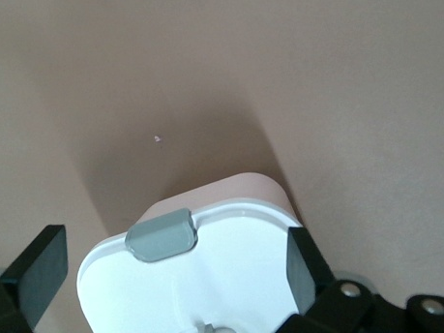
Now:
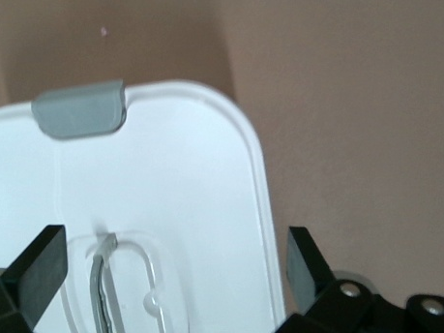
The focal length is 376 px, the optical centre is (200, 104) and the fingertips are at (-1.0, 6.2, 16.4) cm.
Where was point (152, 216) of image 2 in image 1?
[236, 306]
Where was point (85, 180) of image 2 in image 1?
[179, 288]
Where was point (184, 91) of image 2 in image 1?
[233, 207]
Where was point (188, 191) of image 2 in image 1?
[258, 282]
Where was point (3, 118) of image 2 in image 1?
[105, 252]
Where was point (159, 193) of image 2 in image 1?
[237, 287]
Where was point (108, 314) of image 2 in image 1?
out of view
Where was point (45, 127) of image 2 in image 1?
[140, 256]
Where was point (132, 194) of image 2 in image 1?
[216, 292]
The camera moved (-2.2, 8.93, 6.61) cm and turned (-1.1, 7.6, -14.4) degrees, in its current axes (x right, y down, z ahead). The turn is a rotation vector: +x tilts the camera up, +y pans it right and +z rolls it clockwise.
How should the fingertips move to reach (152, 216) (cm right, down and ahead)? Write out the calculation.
In image 1: (236, 306)
Lens distortion: small
Corrected for the turn = (236, 306) rotated by (1.1, -7.6, 14.4) degrees = (136, 294)
Shift in y = 294 − 216 = 78 px
Pixels from centre = 294 − 104 = 190 px
Depth = (focal length × move down − pixels from centre × move ahead) / shift = (376 × 8.93 − 190 × 6.61) / 78 = (3357.68 − 1255.9) / 78 = 2101.78 / 78 = 26.9 cm
Right of the camera = (x − centre x) × depth / focal length = (152 − 200) × 26.9 / 376 = -3.4 cm
Down from the camera = (y − centre y) × depth / focal length = (216 − 104) × 26.9 / 376 = 8.0 cm
Offset = (right, down, depth) − fingertips = (-3.4, 8.0, 26.9) − (-1.0, 6.2, 16.4) = (-2.4, 1.8, 10.5) cm
If I closed now, would that point be between the fingertips? no
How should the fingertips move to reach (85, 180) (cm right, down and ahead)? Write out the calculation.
In image 1: (179, 288)
Lens distortion: small
Corrected for the turn = (179, 288) rotated by (1.1, -7.6, 14.4) degrees = (84, 266)
Shift in y = 266 − 180 = 86 px
Pixels from centre = 266 − 104 = 162 px
Depth = (focal length × move down − pixels from centre × move ahead) / shift = (376 × 8.93 − 162 × 6.61) / 86 = (3357.68 − 1070.82) / 86 = 2286.86 / 86 = 26.6 cm
Right of the camera = (x − centre x) × depth / focal length = (85 − 200) × 26.6 / 376 = -8.1 cm
Down from the camera = (y − centre y) × depth / focal length = (180 − 104) × 26.6 / 376 = 5.4 cm
Offset = (right, down, depth) − fingertips = (-8.1, 5.4, 26.6) − (-1.0, 6.2, 16.4) = (-7.1, -0.8, 10.2) cm
If I closed now, would that point be between the fingertips? no
